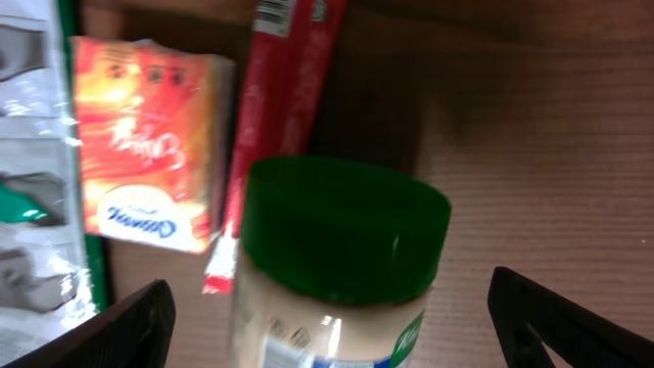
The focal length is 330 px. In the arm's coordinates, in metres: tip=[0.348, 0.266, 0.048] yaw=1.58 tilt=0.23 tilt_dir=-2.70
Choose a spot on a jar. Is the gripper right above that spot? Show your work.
Jar: pixel (343, 229)
Going straight down, the gripper lands at: (323, 304)
Gap right in the picture ≈ 0.006 m
Gap up in the picture ≈ 0.026 m
Picture right, in the arm's axes = (cos(yaw), sin(yaw)) = (cos(1.58), sin(1.58)) = (-0.009, 1.000)
Picture up, in the arm's axes = (-sin(yaw), cos(yaw)) = (-1.000, -0.009)
Move = gap right × picture right + gap up × picture up = 0.006 × (-0.009, 1.000) + 0.026 × (-1.000, -0.009) = (-0.026, 0.006) m
Target = tip + move = (0.348, 0.266) + (-0.026, 0.006) = (0.322, 0.272) m
Distance to move = √((-0.026)² + 0.006²) = 0.027 m
Lined up (within 0.02 m)? 0.027 ≥ 0.02, so no
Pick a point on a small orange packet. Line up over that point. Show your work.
Small orange packet: pixel (150, 88)
Going straight down, the gripper lands at: (323, 304)
Gap right in the picture ≈ -0.062 m
Gap up in the picture ≈ 0.062 m
Picture right, in the arm's axes = (cos(yaw), sin(yaw)) = (cos(1.58), sin(1.58)) = (-0.009, 1.000)
Picture up, in the arm's axes = (-sin(yaw), cos(yaw)) = (-1.000, -0.009)
Move = gap right × picture right + gap up × picture up = -0.062 × (-0.009, 1.000) + 0.062 × (-1.000, -0.009) = (-0.061, -0.063) m
Target = tip + move = (0.348, 0.266) + (-0.061, -0.063) = (0.287, 0.203) m
Distance to move = √((-0.061)² + (-0.063)²) = 0.088 m
Lined up before the move (within 0.02 m)? 0.088 ≥ 0.02, so no
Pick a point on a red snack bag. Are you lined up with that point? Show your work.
Red snack bag: pixel (296, 25)
Going straight down, the gripper lands at: (323, 304)
Gap right in the picture ≈ -0.014 m
Gap up in the picture ≈ 0.084 m
Picture right, in the arm's axes = (cos(yaw), sin(yaw)) = (cos(1.58), sin(1.58)) = (-0.009, 1.000)
Picture up, in the arm's axes = (-sin(yaw), cos(yaw)) = (-1.000, -0.009)
Move = gap right × picture right + gap up × picture up = -0.014 × (-0.009, 1.000) + 0.084 × (-1.000, -0.009) = (-0.084, -0.015) m
Target = tip + move = (0.348, 0.266) + (-0.084, -0.015) = (0.264, 0.251) m
Distance to move = √((-0.084)² + (-0.015)²) = 0.085 m
Lined up (within 0.02 m)? 0.085 ≥ 0.02, so no
